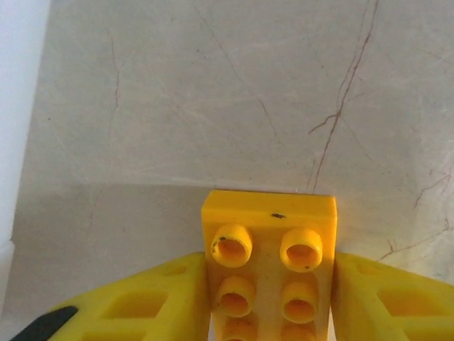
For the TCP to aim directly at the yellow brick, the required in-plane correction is 0.1 cm to the left and 1.1 cm up.
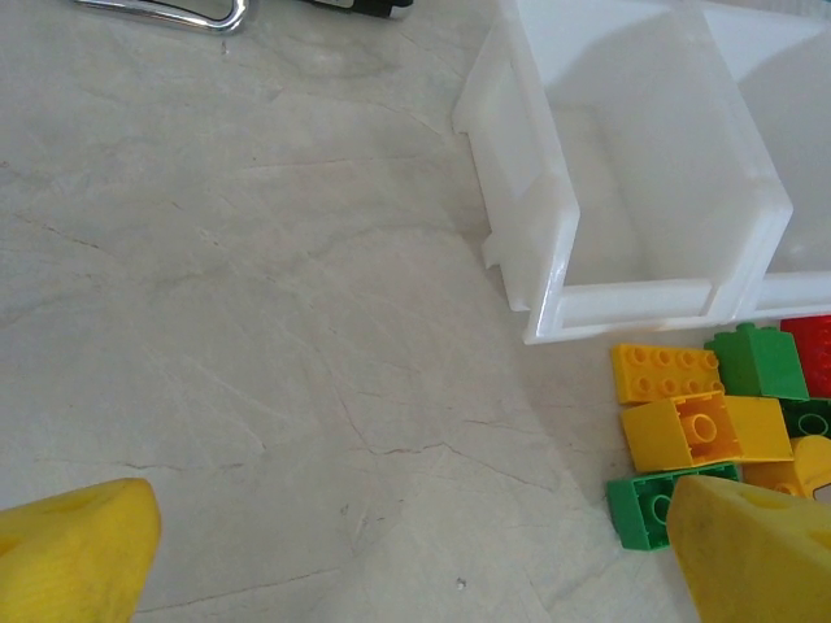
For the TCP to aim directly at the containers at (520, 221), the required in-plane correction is 5.4 cm to the right and 0.4 cm up.
